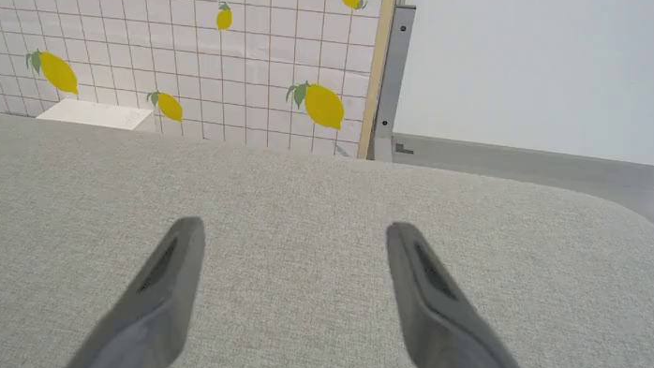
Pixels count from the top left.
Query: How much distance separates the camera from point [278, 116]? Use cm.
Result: 91.2 centimeters.
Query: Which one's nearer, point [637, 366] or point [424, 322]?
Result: Point [424, 322].
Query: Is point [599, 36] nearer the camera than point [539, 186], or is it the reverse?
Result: Point [539, 186].
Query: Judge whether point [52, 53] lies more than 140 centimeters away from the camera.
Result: Nope.
